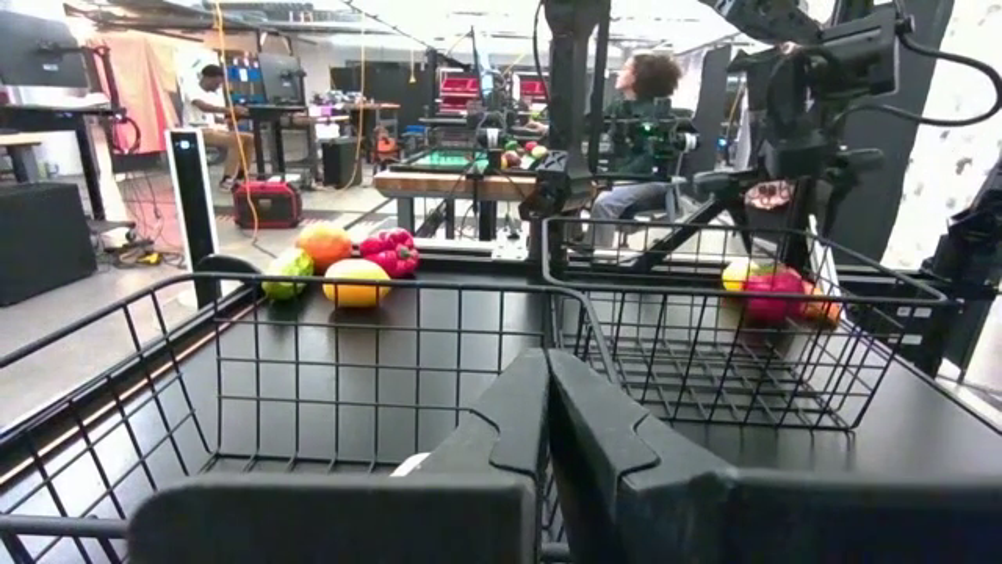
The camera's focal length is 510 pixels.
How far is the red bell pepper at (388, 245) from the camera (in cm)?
72.6
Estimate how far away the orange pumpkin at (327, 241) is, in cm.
70.0
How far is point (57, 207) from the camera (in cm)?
321.9
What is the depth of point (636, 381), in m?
0.471
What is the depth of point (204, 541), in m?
0.035
